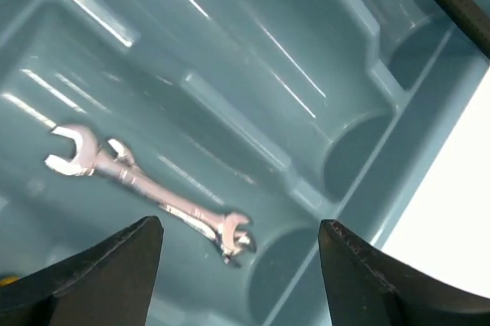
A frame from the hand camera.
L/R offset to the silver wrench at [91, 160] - 10.8 cm to the left
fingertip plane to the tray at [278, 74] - 19.3 cm
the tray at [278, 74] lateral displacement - 2.3 cm to the right
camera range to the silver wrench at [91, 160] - 26.9 cm
